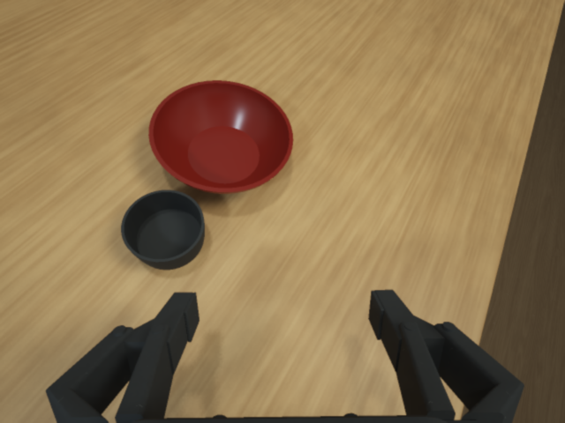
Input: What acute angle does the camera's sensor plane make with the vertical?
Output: 62°
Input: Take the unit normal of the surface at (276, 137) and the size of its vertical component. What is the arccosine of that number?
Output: 54°
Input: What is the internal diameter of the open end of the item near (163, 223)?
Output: 5.1 centimeters
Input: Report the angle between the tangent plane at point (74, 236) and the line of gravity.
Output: 90°
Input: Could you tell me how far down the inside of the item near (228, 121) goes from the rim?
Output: 3.1 centimeters
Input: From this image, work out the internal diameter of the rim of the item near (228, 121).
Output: 10.9 centimeters
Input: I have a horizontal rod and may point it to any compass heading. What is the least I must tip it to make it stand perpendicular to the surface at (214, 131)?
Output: 89°
